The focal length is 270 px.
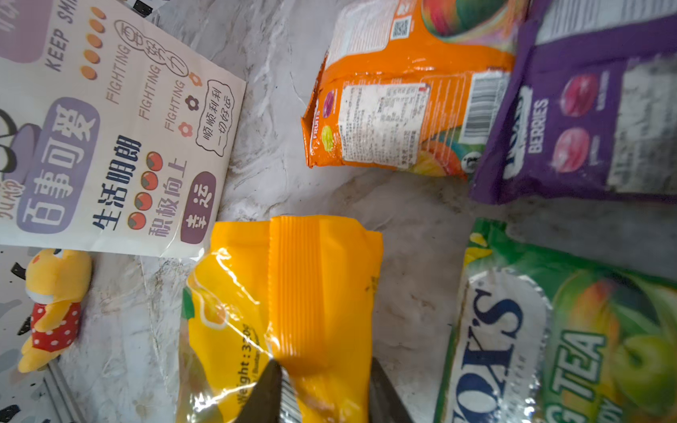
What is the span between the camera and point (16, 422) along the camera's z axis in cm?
50.0

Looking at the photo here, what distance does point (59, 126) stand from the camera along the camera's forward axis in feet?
0.56

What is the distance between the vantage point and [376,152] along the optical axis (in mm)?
181

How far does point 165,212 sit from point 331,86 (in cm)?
18.1

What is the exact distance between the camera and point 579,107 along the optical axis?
0.410ft

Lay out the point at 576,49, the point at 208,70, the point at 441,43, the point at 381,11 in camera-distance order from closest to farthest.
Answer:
the point at 576,49 < the point at 441,43 < the point at 381,11 < the point at 208,70

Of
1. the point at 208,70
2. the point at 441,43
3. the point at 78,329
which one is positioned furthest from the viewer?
the point at 78,329

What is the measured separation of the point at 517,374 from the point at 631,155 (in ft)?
0.31

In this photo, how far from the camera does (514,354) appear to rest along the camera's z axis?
11.6 centimetres

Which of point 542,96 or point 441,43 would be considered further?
point 441,43

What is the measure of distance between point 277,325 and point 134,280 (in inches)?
16.65

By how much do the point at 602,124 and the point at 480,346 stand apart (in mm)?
103

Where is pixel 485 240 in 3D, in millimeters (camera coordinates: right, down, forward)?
(73, 14, 137)

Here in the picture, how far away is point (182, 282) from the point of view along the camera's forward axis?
319 mm

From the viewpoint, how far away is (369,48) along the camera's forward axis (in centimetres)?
18.4

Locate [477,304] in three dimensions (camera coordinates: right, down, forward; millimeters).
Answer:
(66, 42, 131)

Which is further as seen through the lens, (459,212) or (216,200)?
(216,200)

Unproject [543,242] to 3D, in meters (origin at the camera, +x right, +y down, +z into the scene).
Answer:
(0.108, 0.016, 0.149)

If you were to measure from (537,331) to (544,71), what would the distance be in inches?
4.37

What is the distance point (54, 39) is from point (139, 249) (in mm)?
154

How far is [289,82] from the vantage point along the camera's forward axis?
28.3cm

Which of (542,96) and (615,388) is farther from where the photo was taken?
(542,96)

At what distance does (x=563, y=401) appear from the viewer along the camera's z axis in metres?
0.10
